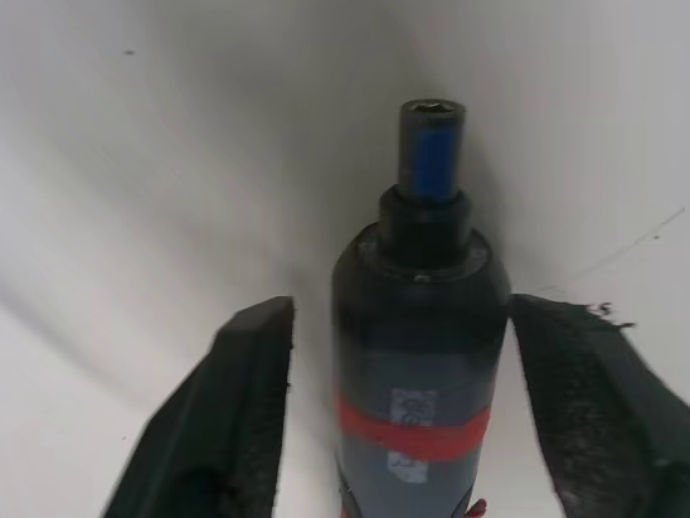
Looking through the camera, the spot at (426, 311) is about 0.080 m away.
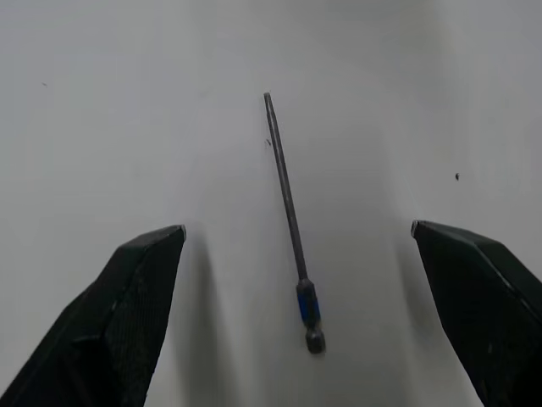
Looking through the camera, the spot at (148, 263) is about 0.074 m away.
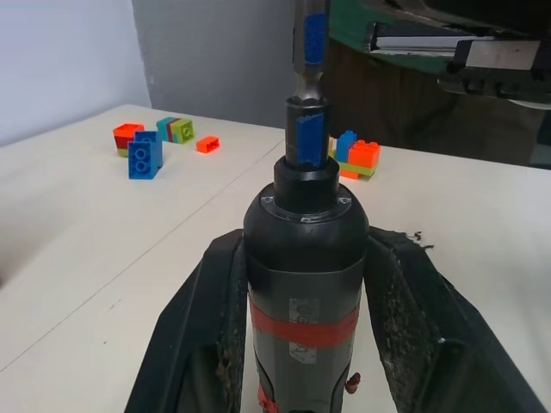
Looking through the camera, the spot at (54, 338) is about 0.232 m away.
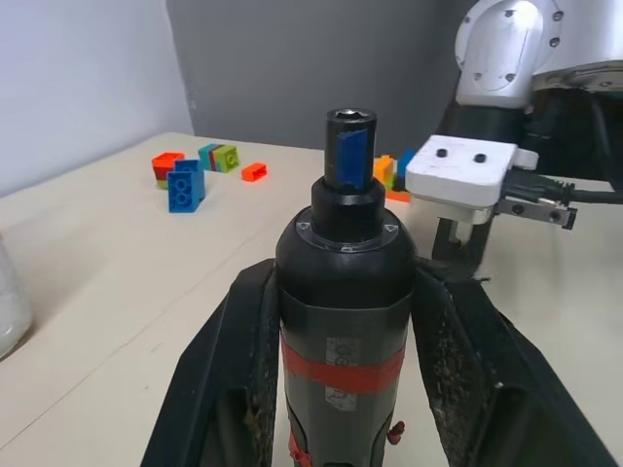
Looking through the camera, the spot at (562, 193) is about 0.190 m away.
